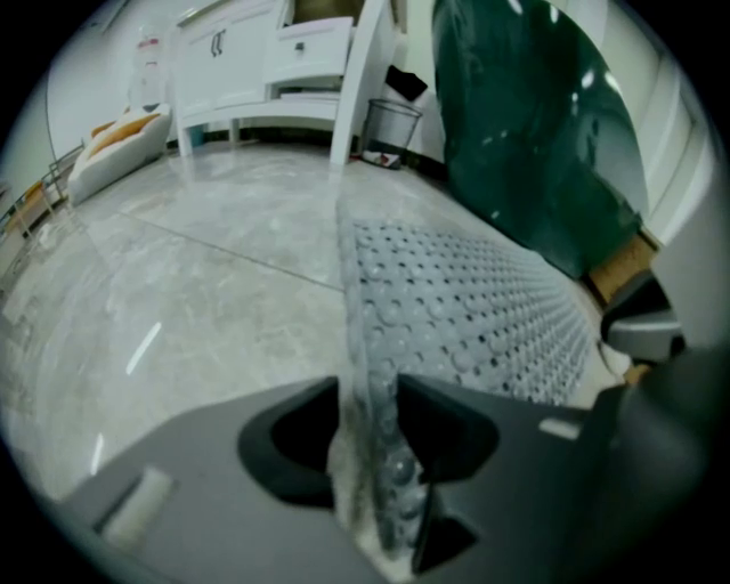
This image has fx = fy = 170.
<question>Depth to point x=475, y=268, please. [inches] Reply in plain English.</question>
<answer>Point x=475, y=268 sits 9.9 in from the camera.</answer>
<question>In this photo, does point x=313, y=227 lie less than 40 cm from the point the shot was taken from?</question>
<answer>Yep</answer>
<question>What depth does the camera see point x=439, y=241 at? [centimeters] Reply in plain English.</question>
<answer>The z-distance from the camera to point x=439, y=241 is 27.4 cm.</answer>
